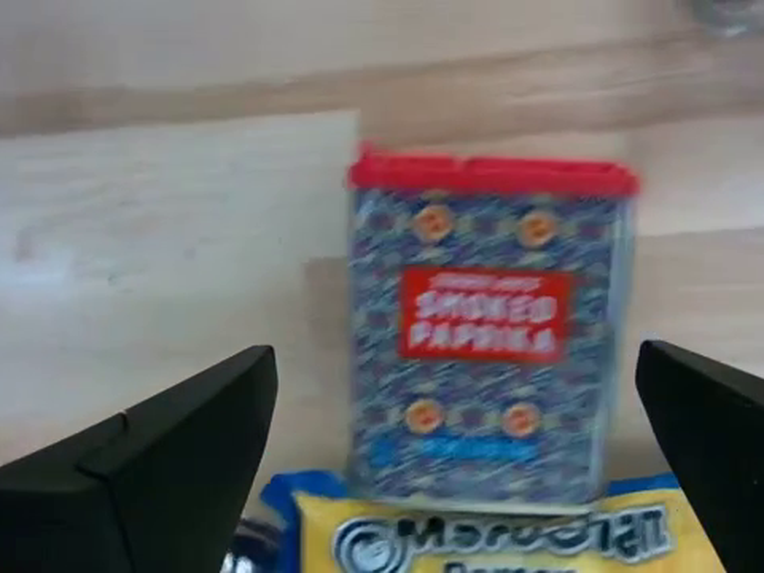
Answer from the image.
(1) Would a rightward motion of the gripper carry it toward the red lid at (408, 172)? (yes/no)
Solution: no
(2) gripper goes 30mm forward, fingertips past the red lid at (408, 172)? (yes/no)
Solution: yes
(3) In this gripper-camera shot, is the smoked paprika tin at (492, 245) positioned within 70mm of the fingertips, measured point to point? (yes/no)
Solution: yes
